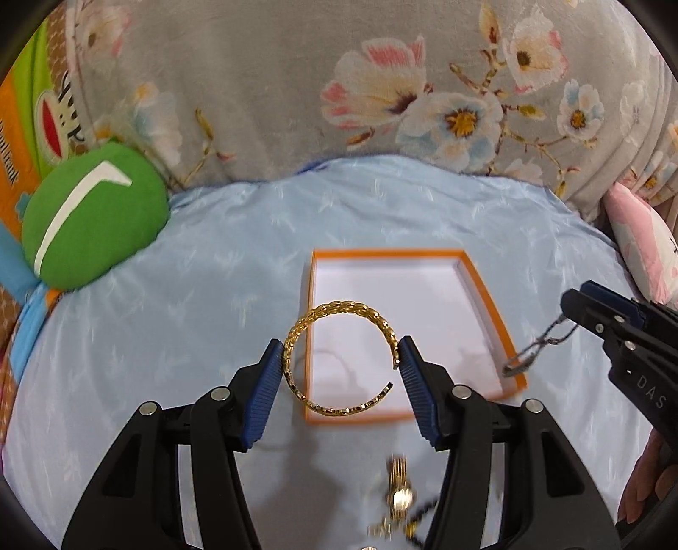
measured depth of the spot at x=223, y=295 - 0.303 metres.
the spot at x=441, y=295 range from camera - 0.308 metres.
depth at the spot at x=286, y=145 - 0.436 metres.
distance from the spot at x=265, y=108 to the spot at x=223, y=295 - 0.319 metres.
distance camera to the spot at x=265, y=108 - 0.368 metres.
